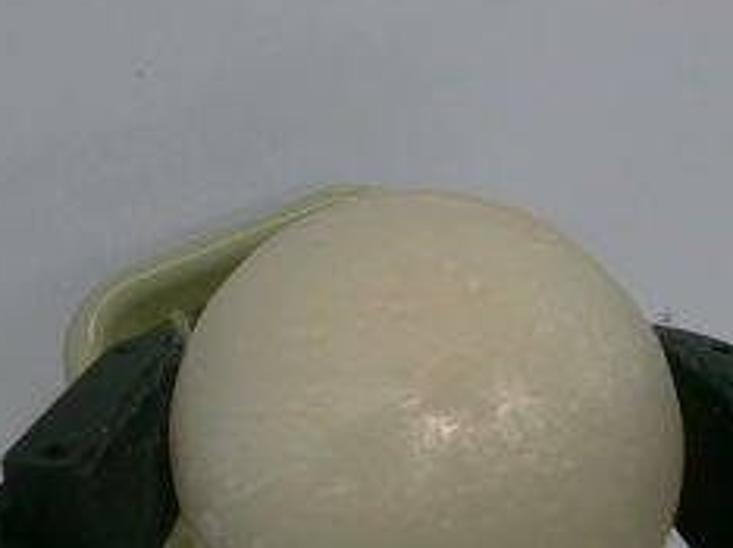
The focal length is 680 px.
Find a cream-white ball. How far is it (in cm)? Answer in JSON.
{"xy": [424, 436], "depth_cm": 7.1}
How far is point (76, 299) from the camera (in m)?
0.179
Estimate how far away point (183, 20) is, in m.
0.218
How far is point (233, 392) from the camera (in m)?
0.077
